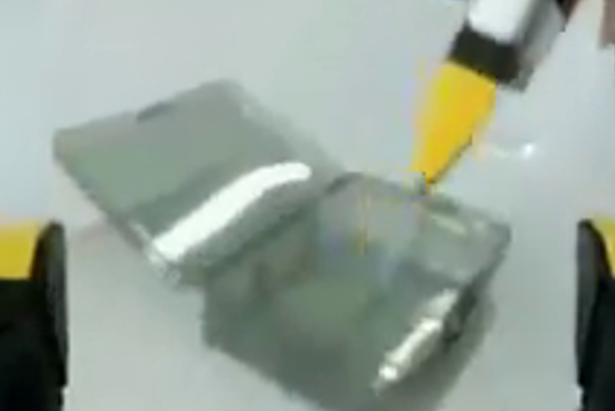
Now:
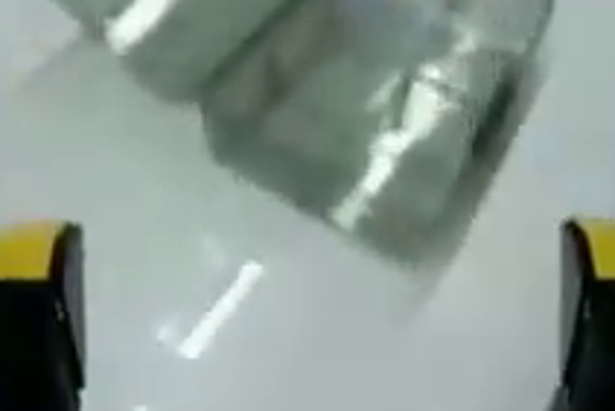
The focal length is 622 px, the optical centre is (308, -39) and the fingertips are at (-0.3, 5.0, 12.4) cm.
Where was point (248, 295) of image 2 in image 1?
out of view
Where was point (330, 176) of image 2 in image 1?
[313, 364]
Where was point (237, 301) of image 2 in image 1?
out of view
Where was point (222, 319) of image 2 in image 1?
out of view
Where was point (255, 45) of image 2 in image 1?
[252, 251]
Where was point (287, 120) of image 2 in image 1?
[276, 317]
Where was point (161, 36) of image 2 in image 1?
[171, 231]
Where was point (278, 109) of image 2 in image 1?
[269, 307]
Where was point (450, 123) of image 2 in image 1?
[423, 322]
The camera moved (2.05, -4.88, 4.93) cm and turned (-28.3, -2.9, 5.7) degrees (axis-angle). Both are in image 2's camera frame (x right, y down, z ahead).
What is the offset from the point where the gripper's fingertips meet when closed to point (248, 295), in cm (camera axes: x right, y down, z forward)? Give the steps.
In image 1: out of view, so can't triangulate
Depth ≈ 23.4 cm
Right of the camera ≈ -2.5 cm
Down from the camera ≈ 14.1 cm
From the fingertips = (right, down, depth) − fingertips = (-2.5, 14.1, 23.4) − (-0.3, 5.0, 12.4) = (-2.2, 9.1, 11.0) cm
If I closed now, would that point be between the fingertips? no
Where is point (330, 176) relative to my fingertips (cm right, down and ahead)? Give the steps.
In image 1: (313, 364)
Lens distortion: too large to triangulate
Depth ≈ 27.6 cm
Right of the camera ≈ 1.0 cm
Down from the camera ≈ 10.0 cm
From the fingertips = (right, down, depth) − fingertips = (1.0, 10.0, 27.6) − (-0.3, 5.0, 12.4) = (1.3, 5.0, 15.2) cm
If I closed now, would that point be between the fingertips? no
